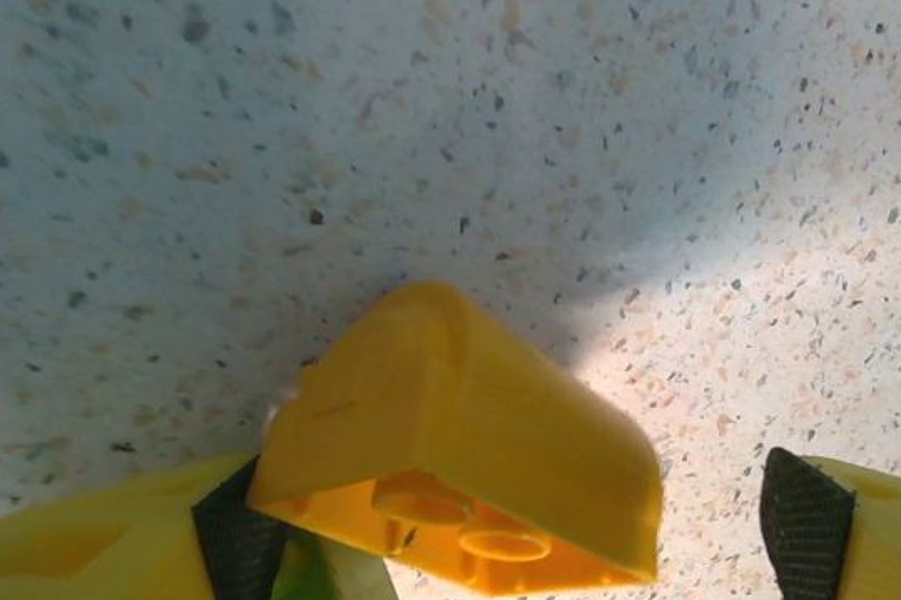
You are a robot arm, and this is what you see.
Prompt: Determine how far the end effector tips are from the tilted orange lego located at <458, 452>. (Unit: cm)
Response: 2.8

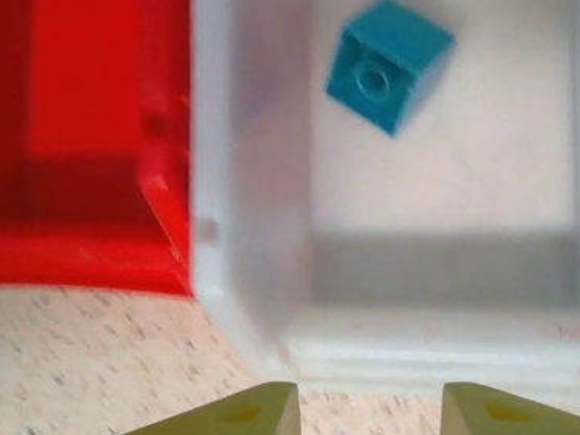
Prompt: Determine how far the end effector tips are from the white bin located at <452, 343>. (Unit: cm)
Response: 9.6

